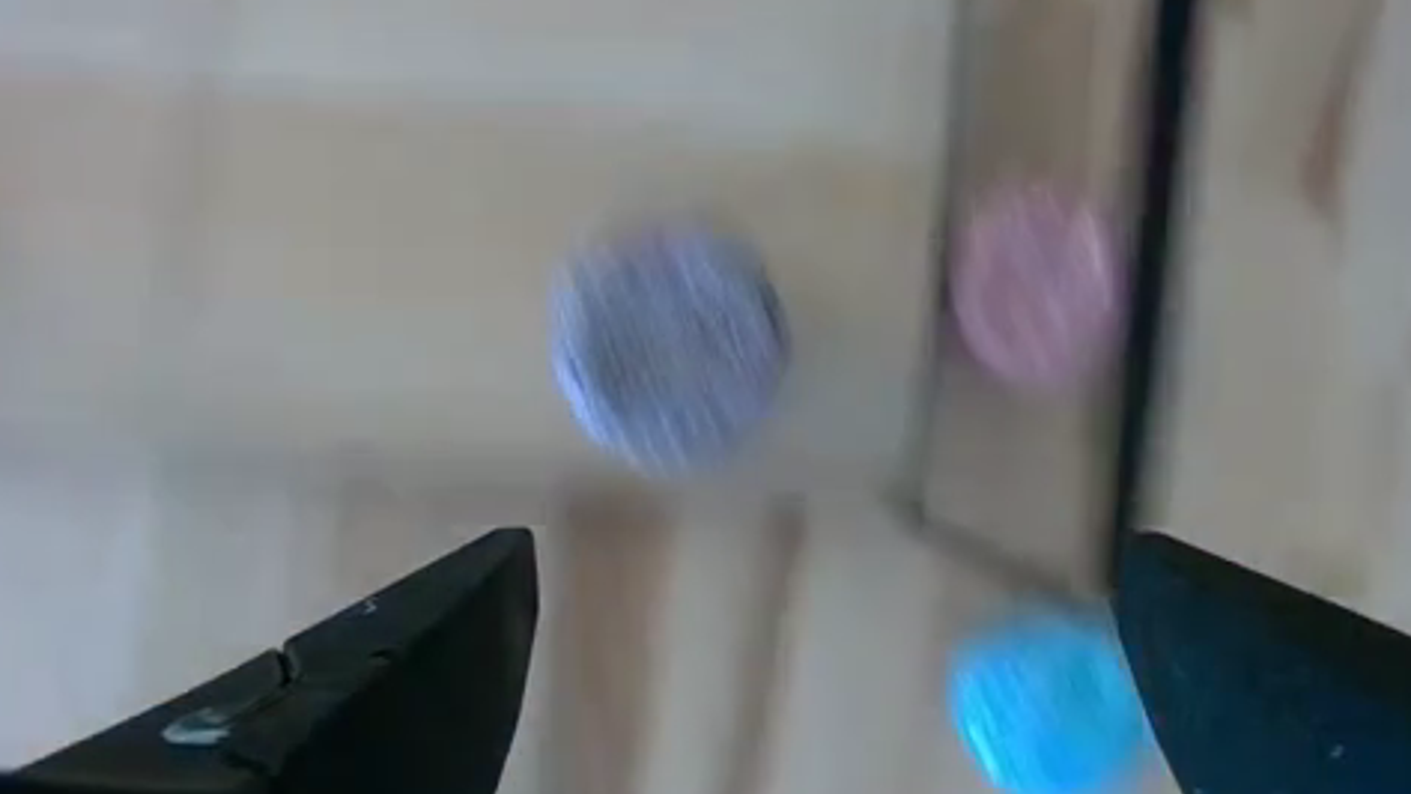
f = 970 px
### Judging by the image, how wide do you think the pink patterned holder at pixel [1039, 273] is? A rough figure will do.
56 millimeters

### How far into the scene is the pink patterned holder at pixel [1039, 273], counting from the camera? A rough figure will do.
305 millimeters

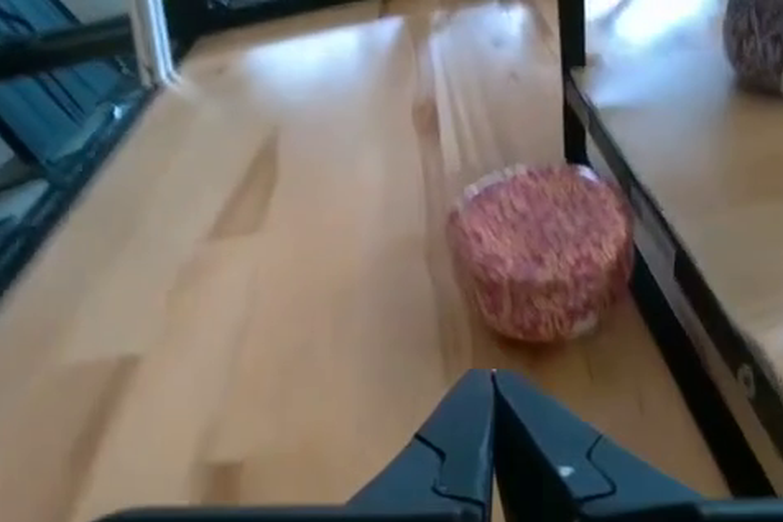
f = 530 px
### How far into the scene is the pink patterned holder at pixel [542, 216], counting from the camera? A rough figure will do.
181 millimeters

